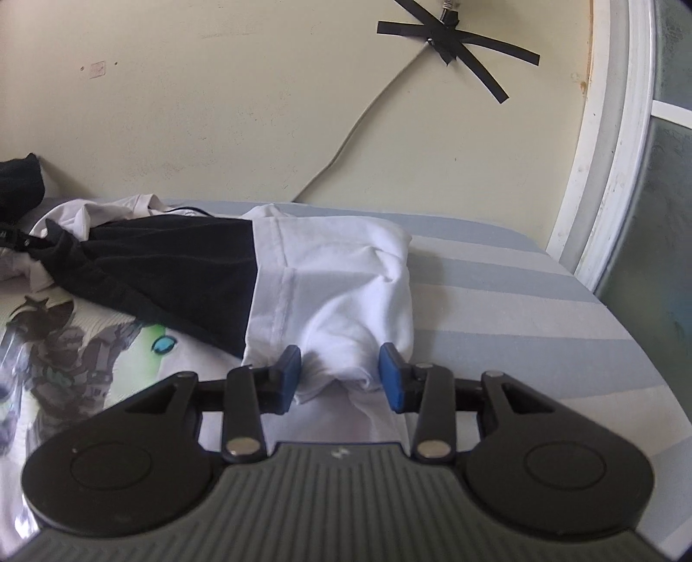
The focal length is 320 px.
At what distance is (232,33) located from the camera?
29.6cm

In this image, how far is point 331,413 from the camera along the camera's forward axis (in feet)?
0.41

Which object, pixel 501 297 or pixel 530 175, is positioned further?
pixel 530 175

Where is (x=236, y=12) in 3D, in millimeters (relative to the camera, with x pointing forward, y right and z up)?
(280, -127, 328)

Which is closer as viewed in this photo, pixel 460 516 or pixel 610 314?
pixel 460 516

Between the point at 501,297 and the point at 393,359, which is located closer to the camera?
the point at 393,359

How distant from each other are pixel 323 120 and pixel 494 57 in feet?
0.80

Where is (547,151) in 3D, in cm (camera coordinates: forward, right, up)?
(37.3, 30.2, 18.6)

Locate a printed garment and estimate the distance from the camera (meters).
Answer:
[65, 346], 0.150 meters

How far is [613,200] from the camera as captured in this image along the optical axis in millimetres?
305

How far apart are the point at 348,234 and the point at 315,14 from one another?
29.6cm

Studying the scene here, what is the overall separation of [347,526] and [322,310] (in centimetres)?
11.8

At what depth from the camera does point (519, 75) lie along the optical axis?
318 mm

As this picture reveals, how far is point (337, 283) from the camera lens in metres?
0.16

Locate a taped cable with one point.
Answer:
(454, 39)

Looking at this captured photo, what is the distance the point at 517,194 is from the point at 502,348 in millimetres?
316

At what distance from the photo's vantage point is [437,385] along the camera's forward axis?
0.08 m

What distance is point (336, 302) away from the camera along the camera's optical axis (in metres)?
0.16

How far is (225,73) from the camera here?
1.067ft
